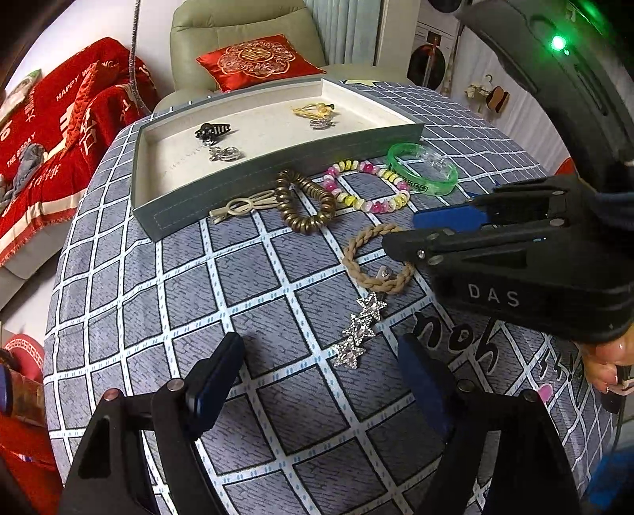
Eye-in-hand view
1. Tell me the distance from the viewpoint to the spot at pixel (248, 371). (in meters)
I'd estimate 0.114 meters.
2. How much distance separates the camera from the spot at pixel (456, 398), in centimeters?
Estimated at 6.4 centimeters.
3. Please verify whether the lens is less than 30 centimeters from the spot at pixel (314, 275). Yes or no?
yes
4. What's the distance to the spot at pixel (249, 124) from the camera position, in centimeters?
It's roughly 25.4 centimeters from the lens.
